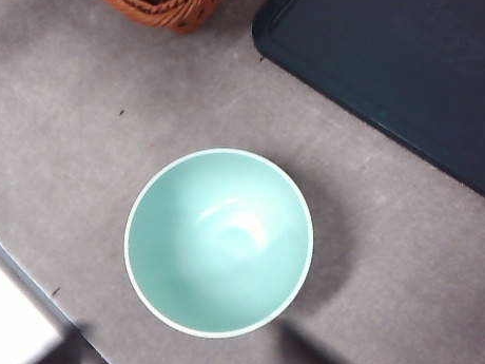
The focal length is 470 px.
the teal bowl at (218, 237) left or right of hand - Right.
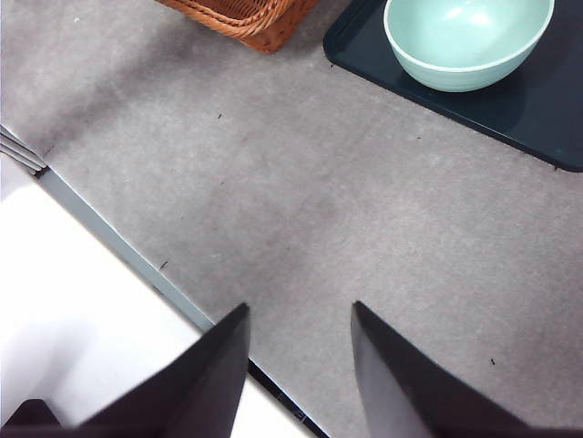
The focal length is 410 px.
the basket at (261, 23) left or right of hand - Left.
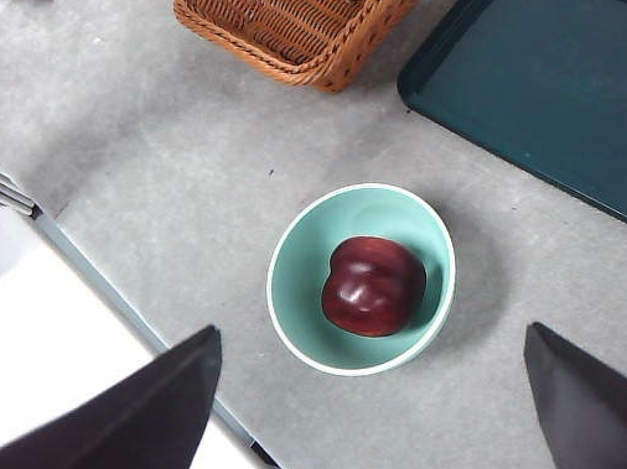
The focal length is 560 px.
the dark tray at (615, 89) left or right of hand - Right.
